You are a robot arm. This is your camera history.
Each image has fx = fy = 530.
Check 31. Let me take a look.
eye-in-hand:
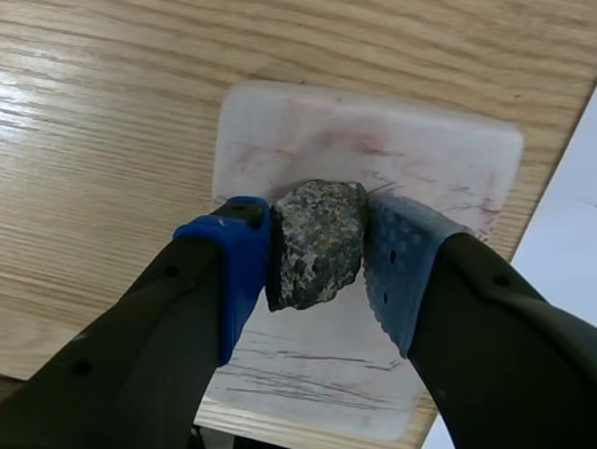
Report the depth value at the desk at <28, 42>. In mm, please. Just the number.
111
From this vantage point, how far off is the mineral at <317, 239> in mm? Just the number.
121
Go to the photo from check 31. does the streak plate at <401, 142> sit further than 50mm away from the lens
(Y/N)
Y
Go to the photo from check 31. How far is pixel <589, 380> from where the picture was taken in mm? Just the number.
77
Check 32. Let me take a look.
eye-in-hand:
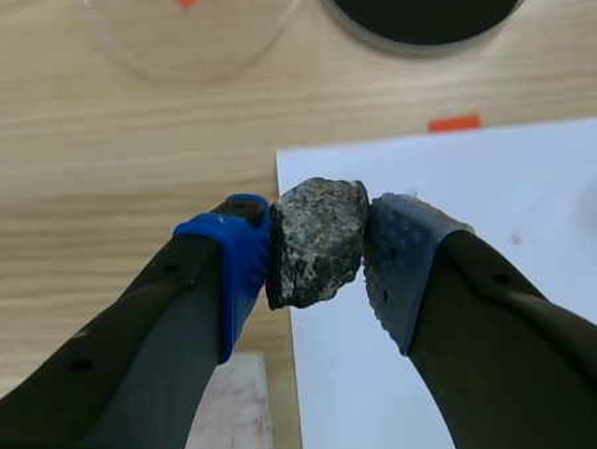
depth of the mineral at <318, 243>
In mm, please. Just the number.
128
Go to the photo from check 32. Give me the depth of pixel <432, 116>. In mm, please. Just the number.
200
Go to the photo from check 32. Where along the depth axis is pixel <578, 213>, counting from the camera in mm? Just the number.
200
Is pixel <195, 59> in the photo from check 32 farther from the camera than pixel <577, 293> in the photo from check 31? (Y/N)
Y
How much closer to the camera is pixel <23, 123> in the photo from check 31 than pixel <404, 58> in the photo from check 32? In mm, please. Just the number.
77
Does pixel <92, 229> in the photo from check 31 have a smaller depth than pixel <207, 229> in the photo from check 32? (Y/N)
N
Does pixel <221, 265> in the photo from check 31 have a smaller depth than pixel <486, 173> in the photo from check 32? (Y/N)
Y
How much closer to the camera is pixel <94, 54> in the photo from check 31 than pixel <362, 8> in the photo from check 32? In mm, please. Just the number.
84
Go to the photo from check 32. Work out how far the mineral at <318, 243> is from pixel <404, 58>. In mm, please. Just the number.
104
